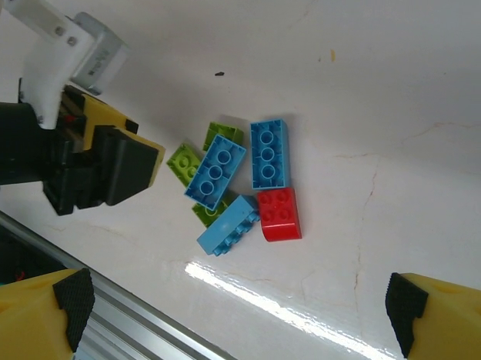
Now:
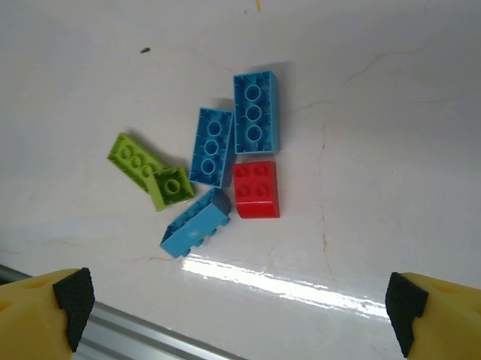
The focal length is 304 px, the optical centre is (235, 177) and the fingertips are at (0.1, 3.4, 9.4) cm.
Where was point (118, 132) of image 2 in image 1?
[179, 142]
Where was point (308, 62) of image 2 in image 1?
[366, 116]
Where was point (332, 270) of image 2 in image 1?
[358, 308]
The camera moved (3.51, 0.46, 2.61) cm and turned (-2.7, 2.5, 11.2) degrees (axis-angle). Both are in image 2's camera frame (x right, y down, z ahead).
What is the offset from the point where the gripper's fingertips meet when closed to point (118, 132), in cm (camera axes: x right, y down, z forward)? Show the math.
In image 1: (179, 142)
Lens distortion: small
With the camera's turn undone = (179, 142) rotated by (2.7, -2.5, -11.2) degrees = (158, 140)
Parallax in x = 158 - 118 = 40 px
Pixels from centre = 158 - 235 = -77 px
Depth = (focal length × move right - pixels from centre × move ahead) / parallax = (304 × 3.51 - (-77) × 2.61) / 40 = (1067.04 - (-200.97)) / 40 = 1268.01 / 40 = 31.7 cm
Right of the camera ≈ -12.4 cm
Down from the camera ≈ -4.8 cm
From the fingertips = (right, down, depth) - fingertips = (-12.4, -4.8, 31.7) - (0.1, 3.4, 9.4) = (-12.5, -8.2, 22.3) cm
Between the fingers? no
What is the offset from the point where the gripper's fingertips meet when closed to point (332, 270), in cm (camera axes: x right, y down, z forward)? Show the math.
In image 1: (358, 308)
Lens distortion: small
With the camera's turn undone = (358, 308) rotated by (2.7, -2.5, -11.2) degrees = (362, 265)
Parallax in x = 362 - 332 = 30 px
Pixels from centre = 362 - 235 = 127 px
Depth = (focal length × move right - pixels from centre × move ahead) / parallax = (304 × 3.51 - 127 × 2.61) / 30 = (1067.04 - 331.47) / 30 = 735.57 / 30 = 24.5 cm
Right of the camera = (x - centre x) × depth / focal length = (332 - 235) × 24.5 / 304 = 7.8 cm
Down from the camera = (y - centre y) × depth / focal length = (270 - 177) × 24.5 / 304 = 7.5 cm
From the fingertips = (right, down, depth) - fingertips = (7.8, 7.5, 24.5) - (0.1, 3.4, 9.4) = (7.7, 4.1, 15.1) cm
Between the fingers? no
